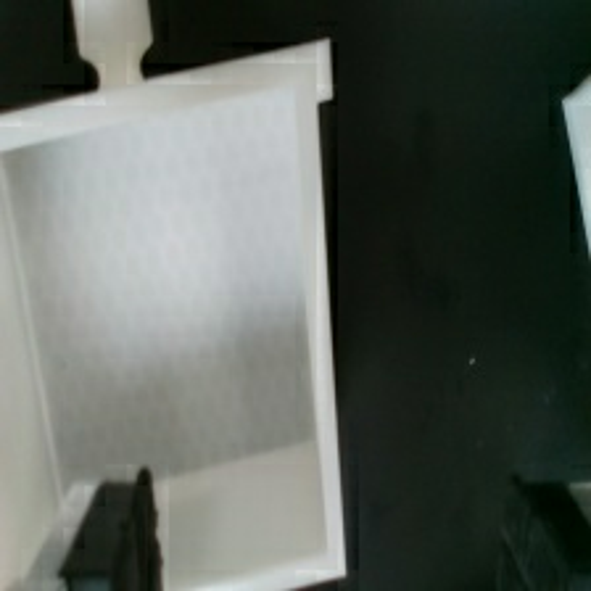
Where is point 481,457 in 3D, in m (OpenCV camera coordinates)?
(0.072, 0.037, 0.167)

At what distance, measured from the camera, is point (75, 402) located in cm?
15.2

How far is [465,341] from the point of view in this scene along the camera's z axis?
159mm

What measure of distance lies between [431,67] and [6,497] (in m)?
0.164

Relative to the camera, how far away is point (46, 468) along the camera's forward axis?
0.499 feet

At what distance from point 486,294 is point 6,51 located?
0.171 meters

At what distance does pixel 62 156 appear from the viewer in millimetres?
139

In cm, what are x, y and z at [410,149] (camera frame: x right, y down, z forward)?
(3.9, -2.8, 14.7)

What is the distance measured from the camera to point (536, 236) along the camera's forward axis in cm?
15.4

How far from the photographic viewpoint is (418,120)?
0.476 feet

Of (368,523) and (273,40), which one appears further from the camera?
(368,523)

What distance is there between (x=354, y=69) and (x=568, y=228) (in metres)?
0.087

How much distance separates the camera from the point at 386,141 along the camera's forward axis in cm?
14.6

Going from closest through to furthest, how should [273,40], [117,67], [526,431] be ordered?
[117,67] < [273,40] < [526,431]

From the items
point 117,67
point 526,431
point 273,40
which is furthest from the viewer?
point 526,431

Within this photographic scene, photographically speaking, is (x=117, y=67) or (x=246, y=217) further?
(x=246, y=217)

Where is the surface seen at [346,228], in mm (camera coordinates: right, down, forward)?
(17, -13, 149)

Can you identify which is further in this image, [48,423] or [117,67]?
[48,423]

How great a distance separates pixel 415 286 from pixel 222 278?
0.071m

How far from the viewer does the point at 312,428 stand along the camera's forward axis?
16.0cm

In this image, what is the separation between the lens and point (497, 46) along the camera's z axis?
0.143m

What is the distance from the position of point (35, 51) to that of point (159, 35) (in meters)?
0.039
